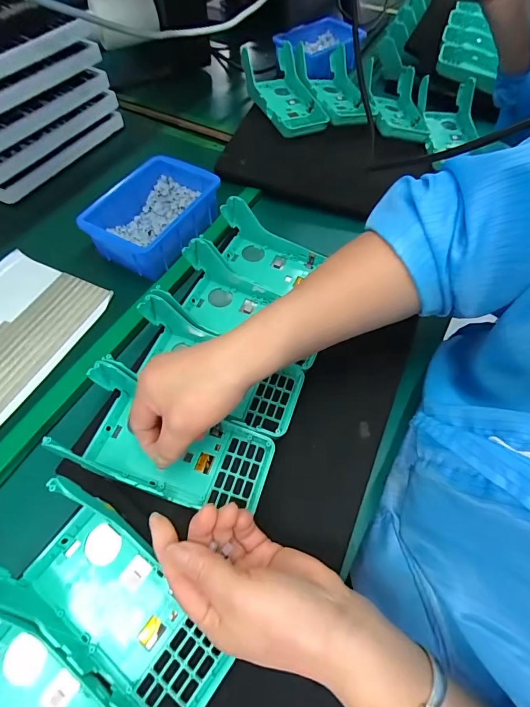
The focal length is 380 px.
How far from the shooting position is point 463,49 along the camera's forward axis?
677 millimetres

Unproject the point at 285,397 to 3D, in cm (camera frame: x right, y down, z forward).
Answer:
(2.0, 4.3, 37.1)

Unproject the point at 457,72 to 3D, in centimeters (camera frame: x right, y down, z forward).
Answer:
(32.3, -47.0, 63.6)

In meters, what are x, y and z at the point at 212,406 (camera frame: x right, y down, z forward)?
(-0.036, 0.036, 0.261)

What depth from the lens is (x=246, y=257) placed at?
45.8 centimetres

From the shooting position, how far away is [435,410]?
0.26 m

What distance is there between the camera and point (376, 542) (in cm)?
36.5

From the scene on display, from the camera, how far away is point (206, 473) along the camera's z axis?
32.8cm

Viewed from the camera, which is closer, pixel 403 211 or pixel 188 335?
pixel 403 211

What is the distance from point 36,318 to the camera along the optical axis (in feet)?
1.32

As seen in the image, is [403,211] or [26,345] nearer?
[403,211]

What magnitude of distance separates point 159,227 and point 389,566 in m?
0.44

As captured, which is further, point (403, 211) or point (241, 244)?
point (241, 244)

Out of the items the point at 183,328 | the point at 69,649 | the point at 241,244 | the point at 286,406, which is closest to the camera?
the point at 69,649

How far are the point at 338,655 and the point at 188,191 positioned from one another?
0.47m

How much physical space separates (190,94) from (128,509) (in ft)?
2.48

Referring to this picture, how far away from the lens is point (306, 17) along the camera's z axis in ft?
2.19

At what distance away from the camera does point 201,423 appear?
263mm

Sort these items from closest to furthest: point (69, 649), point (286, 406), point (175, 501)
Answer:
point (69, 649) → point (175, 501) → point (286, 406)

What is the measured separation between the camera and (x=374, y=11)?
853mm

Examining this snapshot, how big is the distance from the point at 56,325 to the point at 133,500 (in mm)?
204

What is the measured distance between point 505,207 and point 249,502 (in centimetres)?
28.1

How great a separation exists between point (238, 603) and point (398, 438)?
0.22 metres
